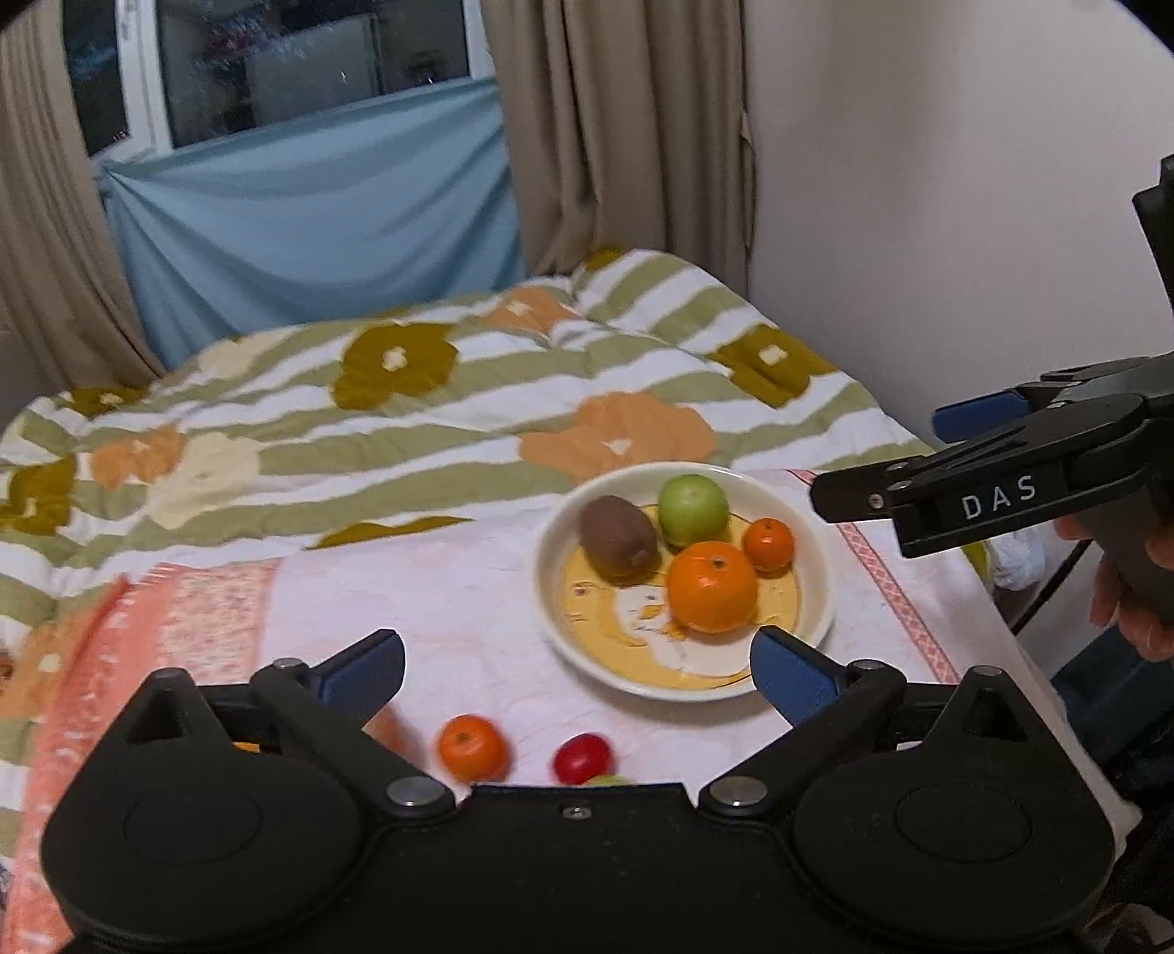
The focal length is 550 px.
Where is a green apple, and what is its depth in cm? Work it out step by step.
Pixel: (690, 505)
Opposite edges: (657, 517), (726, 499)
Size in the image = √((726 − 657)² + (517 − 499)²) = 71 px
Actual size ≈ 4.8 cm
Depth = focal length × actual size / size in the image = 550 × 4.8 / 71 = 37.2 cm
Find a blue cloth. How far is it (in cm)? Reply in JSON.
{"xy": [368, 207], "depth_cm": 121.5}
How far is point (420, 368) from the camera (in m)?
0.91
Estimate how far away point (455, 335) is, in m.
0.94
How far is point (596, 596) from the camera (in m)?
0.35
